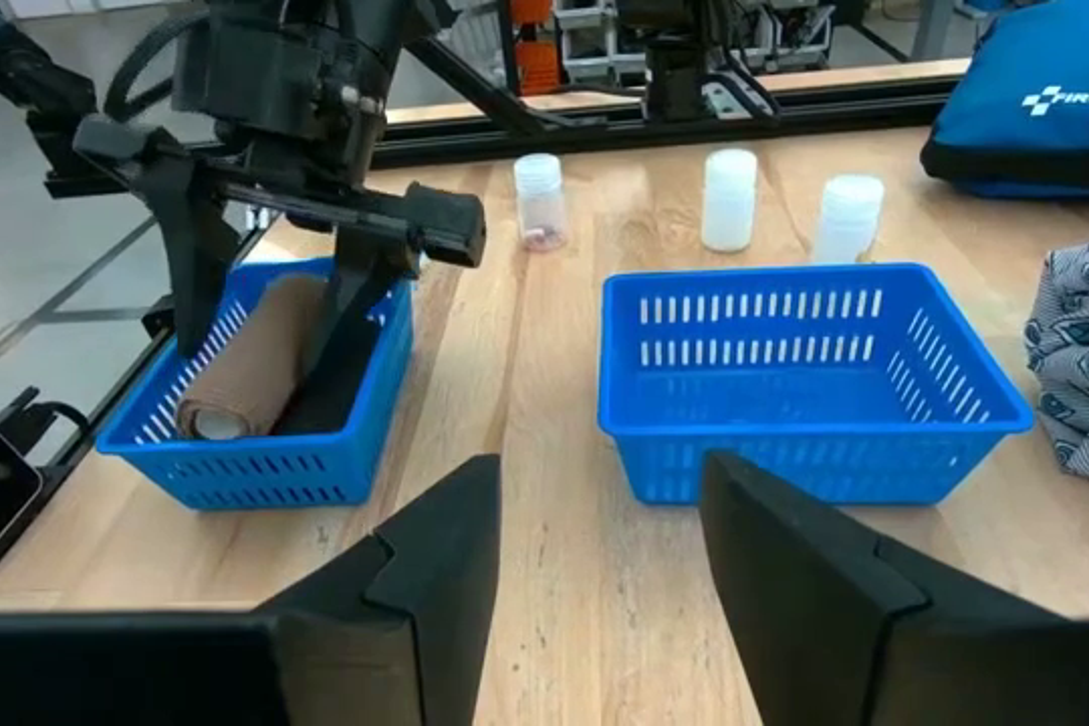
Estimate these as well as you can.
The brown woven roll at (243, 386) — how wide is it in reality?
roughly 3.4 cm

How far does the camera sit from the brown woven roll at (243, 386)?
roughly 27.1 cm

